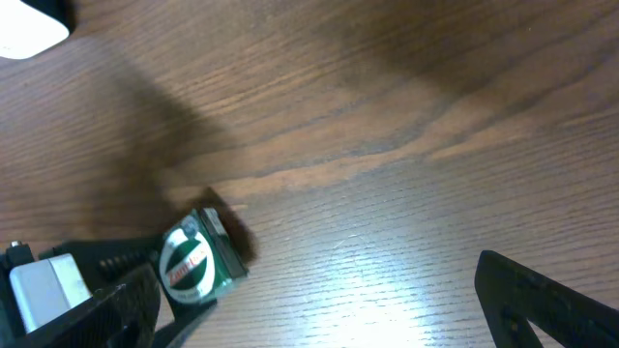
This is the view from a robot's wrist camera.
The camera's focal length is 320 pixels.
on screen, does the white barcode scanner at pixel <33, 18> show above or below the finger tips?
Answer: Above
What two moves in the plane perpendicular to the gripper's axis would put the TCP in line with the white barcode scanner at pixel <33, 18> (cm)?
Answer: 23.7 centimetres left and 8.0 centimetres up
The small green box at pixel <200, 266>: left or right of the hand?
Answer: Left
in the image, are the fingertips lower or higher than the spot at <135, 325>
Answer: Higher
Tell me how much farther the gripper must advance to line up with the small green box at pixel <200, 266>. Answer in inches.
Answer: 4.4 inches
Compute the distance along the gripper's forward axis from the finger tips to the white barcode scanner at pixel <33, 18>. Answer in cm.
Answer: 22.5 centimetres
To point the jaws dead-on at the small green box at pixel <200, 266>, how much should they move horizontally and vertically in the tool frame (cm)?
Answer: 8.0 centimetres left and 8.9 centimetres down
